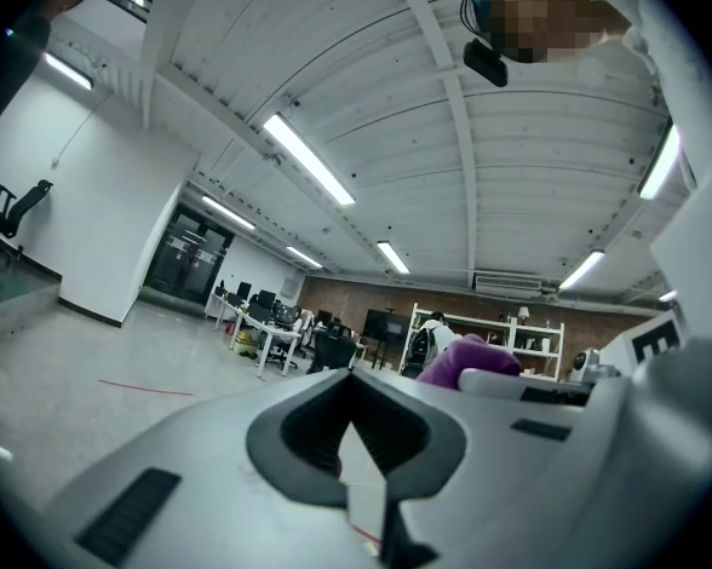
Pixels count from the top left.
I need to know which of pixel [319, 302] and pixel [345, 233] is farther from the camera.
pixel [319, 302]
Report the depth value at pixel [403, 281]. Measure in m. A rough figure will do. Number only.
4.7
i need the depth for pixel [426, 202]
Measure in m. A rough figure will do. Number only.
2.1
